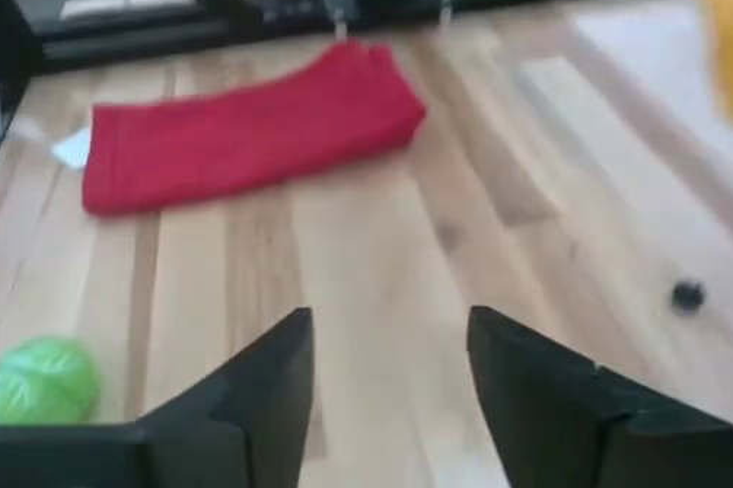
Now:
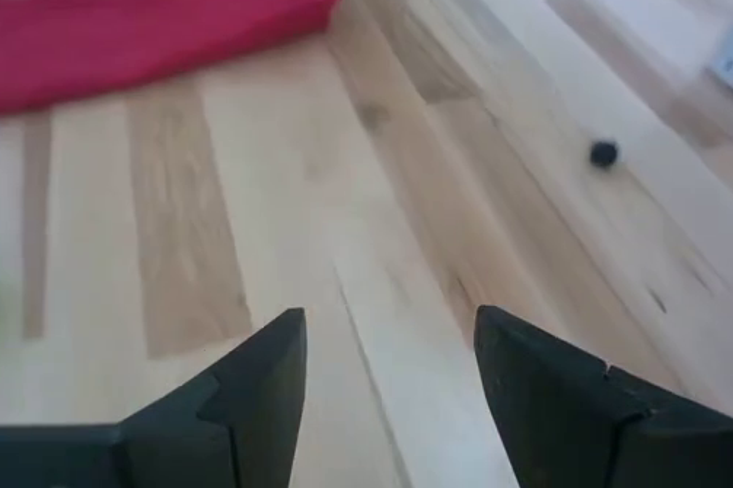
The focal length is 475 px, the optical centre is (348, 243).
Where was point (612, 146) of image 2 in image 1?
[698, 287]
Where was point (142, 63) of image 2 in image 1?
[241, 173]
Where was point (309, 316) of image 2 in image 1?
[381, 445]
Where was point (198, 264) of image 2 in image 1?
hidden
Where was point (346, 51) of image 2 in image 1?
[427, 167]
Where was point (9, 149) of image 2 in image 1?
[123, 249]
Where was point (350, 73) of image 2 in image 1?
[430, 190]
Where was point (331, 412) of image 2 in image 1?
out of view
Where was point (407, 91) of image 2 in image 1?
[484, 211]
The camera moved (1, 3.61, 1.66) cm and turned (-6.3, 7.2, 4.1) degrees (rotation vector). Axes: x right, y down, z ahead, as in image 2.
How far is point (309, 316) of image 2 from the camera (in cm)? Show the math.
Match in image 1: (381, 445)
Lens distortion: small
Without the rotation = (381, 445) rotated by (6.3, -7.2, -4.1) degrees = (333, 385)
Shift in y = 385 − 316 = 69 px
Pixels from centre = 385 − 243 = 142 px
Depth = (focal length × move down − pixels from centre × move ahead) ÷ shift = (475 × 3.61 − 142 × 1.66) ÷ 69 = (1714.75 − 235.72) ÷ 69 = 1479.03 ÷ 69 = 21.4 cm
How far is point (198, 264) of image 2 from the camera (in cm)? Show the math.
Match in image 1: hidden, so can't triangulate
Estimated depth ≈ 22.7 cm
